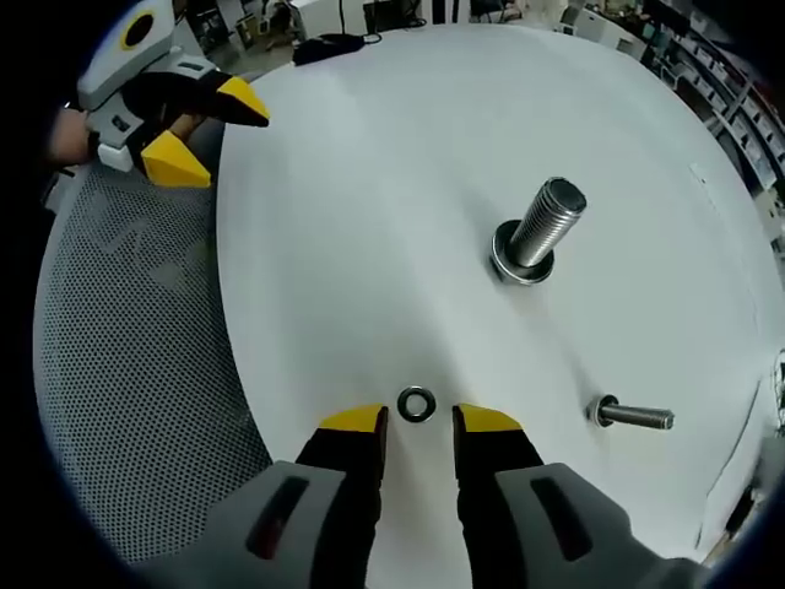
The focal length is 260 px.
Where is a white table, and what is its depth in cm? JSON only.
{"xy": [405, 196], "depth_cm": 16.2}
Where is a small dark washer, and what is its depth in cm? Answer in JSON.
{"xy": [416, 405], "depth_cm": 12.7}
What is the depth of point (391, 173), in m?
0.168
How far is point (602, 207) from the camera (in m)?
0.152
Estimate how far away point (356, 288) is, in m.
0.147
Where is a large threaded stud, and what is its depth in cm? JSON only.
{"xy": [540, 231], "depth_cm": 9.8}
